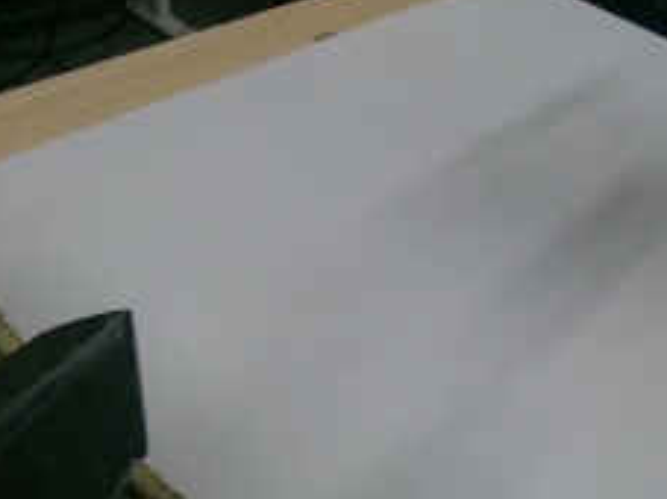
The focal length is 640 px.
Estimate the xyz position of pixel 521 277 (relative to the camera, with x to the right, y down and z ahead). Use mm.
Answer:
(105, 16, 348)

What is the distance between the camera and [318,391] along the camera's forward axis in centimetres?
28.5

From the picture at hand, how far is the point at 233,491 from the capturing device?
24.8 cm

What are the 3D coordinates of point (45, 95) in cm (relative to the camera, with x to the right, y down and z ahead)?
(-19.9, -10.7, 47.1)

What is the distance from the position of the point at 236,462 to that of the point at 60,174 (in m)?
0.212

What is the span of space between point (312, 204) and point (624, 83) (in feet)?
1.042

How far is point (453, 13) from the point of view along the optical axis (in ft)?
1.936

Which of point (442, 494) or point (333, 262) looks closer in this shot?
point (442, 494)

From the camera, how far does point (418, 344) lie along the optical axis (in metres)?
0.308

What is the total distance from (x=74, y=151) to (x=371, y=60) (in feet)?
0.774

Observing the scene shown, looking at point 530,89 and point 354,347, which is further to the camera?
point 530,89

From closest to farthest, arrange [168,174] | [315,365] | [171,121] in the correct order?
[315,365], [168,174], [171,121]

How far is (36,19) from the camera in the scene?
1880 millimetres

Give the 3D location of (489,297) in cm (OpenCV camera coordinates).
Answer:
(8.4, 2.6, 33.5)

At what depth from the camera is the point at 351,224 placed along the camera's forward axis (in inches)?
14.52

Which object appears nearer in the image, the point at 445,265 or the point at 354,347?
the point at 354,347

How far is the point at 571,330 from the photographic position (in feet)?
1.054

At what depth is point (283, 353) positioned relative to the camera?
0.299 meters

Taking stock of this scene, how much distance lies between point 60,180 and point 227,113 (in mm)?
117

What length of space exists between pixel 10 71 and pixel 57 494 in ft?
6.035

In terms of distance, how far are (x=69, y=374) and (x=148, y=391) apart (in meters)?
0.220

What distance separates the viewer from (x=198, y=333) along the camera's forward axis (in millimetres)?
305

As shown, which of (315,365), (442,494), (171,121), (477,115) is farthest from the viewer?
(477,115)
